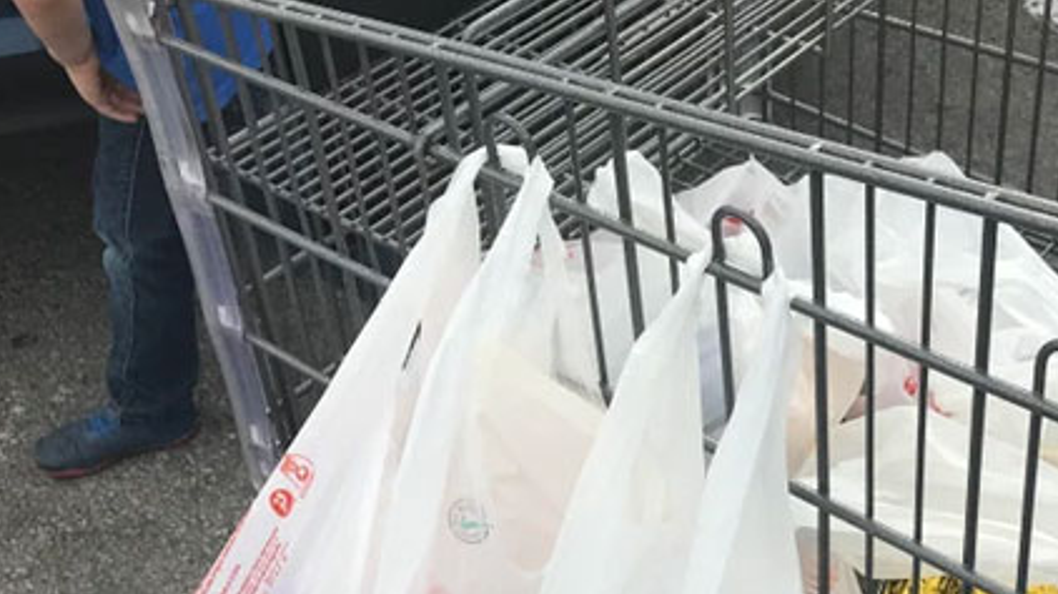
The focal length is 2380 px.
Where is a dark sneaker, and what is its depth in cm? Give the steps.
Location: (106, 442)
Edges: (33, 454), (196, 427)
Size in the image = sqrt((196 - 33)**2 + (454 - 427)**2) = 165 px
True size ~ 15.9 cm
Depth = focal length * true size / size in the image = 2380 * 15.9 / 165 = 229.3 cm
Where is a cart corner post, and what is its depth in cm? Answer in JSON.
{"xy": [191, 211], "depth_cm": 155.1}
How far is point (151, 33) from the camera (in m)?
1.455
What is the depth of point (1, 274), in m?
2.545
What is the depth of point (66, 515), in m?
2.254
